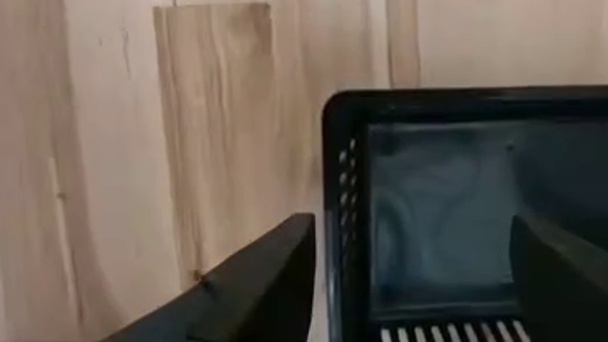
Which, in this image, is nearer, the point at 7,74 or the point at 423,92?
the point at 423,92

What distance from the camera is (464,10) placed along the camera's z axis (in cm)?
21.0

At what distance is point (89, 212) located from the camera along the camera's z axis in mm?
230

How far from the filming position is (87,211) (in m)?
0.23

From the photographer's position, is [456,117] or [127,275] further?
[127,275]

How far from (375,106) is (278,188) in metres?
0.08

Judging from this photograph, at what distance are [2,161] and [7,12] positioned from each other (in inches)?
2.29

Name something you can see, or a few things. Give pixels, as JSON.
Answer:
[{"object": "smooth black plastic basket", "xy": [567, 221]}]

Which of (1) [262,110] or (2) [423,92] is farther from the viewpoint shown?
(1) [262,110]

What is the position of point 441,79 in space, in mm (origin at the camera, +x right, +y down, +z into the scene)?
(58, -38, 216)

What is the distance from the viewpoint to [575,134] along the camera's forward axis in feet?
0.71

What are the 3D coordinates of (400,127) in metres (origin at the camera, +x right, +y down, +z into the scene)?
(0.040, -0.018, 0.217)

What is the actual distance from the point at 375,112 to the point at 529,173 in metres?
0.10

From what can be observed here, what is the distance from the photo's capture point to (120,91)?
0.719 feet

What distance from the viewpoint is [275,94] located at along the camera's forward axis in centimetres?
21.9

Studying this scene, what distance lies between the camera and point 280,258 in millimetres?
82

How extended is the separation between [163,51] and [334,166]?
9.7 cm

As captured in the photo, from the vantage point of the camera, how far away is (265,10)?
0.694 ft
